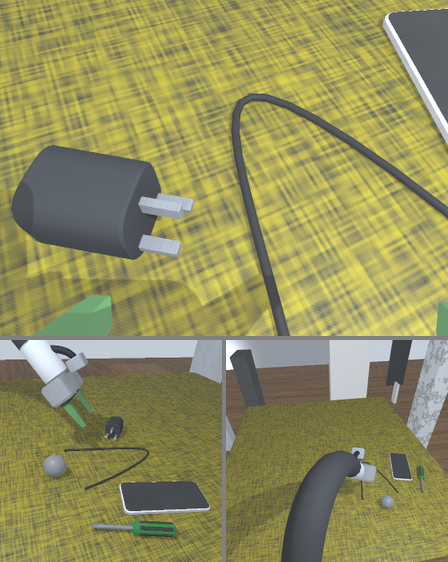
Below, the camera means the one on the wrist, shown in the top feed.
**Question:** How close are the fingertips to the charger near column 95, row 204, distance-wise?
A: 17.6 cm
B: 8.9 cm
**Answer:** B: 8.9 cm

